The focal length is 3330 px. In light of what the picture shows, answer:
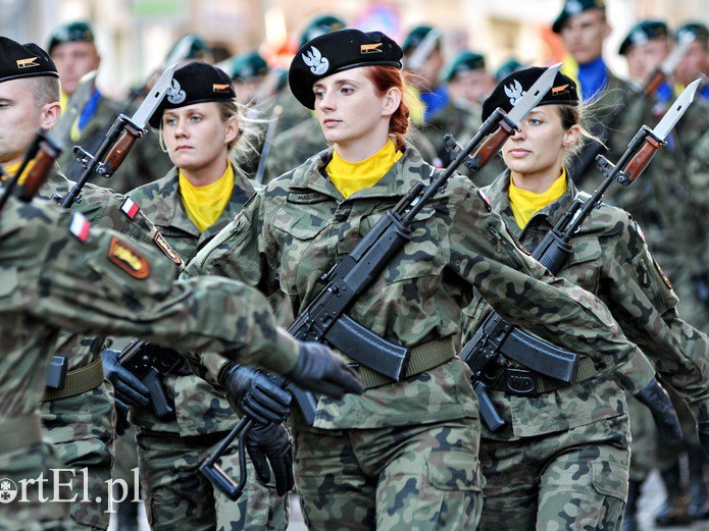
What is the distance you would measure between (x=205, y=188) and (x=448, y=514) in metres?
3.94

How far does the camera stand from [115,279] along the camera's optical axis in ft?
26.4

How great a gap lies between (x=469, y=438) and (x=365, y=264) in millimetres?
649

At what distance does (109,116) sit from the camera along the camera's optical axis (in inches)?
821

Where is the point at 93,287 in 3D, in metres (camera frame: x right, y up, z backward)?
(-0.63, -0.05, -8.05)

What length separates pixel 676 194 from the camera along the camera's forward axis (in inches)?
799

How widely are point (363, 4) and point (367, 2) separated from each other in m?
0.57

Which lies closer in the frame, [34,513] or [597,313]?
[34,513]

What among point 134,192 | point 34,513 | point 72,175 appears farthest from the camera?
point 72,175

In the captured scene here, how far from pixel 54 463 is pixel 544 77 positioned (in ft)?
10.4

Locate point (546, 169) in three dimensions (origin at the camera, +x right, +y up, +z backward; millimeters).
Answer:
(749, 374, -13001)

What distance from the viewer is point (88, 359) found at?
11749mm

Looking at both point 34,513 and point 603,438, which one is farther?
point 603,438

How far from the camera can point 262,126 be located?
18.4 m

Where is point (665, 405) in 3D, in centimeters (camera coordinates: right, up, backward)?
(120, -54, -1284)

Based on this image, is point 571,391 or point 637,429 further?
point 637,429

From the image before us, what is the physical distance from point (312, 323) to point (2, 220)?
2.71m

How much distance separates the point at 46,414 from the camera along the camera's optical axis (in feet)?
37.8

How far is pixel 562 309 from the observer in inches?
424

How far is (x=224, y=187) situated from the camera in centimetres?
1386

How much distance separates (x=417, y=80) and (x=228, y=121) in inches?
81.2

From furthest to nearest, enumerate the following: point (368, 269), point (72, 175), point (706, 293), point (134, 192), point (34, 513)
point (706, 293) → point (72, 175) → point (134, 192) → point (368, 269) → point (34, 513)

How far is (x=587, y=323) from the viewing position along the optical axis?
1085 centimetres
